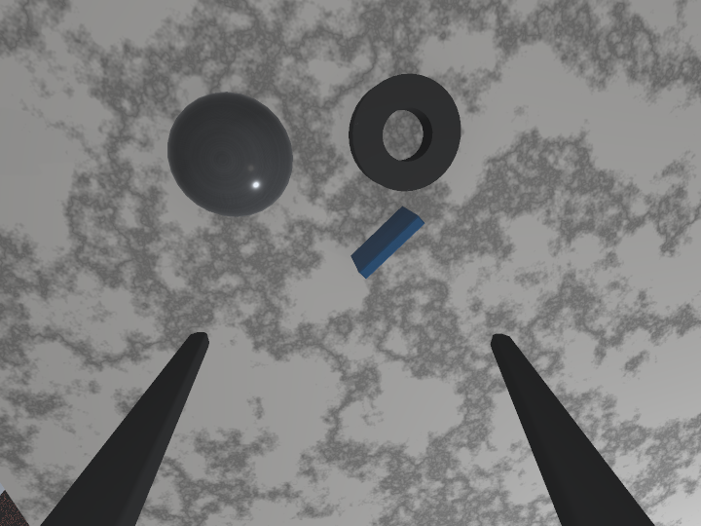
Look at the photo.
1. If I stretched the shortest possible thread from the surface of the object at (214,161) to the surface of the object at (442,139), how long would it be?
Around 0.04 meters.
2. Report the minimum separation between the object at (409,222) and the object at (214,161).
Around 0.07 meters.
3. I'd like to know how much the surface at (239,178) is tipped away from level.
Around 22°.
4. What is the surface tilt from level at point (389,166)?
Around 0°.
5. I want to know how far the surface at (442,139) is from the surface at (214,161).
Around 0.14 meters.
